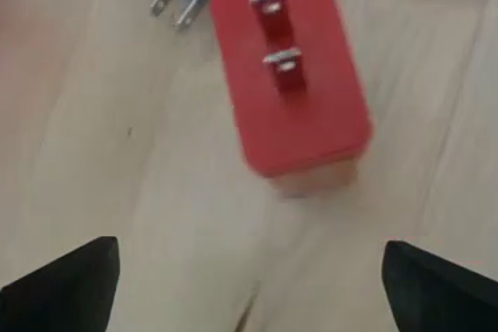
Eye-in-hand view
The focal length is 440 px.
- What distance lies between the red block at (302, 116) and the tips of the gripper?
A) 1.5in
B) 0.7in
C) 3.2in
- A)
